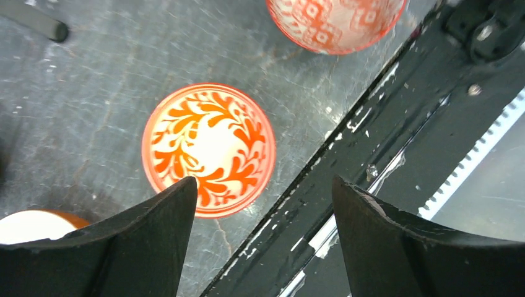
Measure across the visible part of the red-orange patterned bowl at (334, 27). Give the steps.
Actual size ≈ 9.3 cm
Edge pixels: (278, 27), (392, 27)
Size in the image = 392 - 278 = 114 px
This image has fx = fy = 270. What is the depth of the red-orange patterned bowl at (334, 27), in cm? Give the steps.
Depth = focal length × actual size / size in the image = 270 × 9.3 / 114 = 22.0 cm
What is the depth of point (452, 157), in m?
0.266
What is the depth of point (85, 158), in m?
0.295
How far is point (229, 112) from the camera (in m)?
0.259
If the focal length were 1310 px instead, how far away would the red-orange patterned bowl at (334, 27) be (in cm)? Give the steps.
Depth = focal length × actual size / size in the image = 1310 × 9.3 / 114 = 106.9 cm
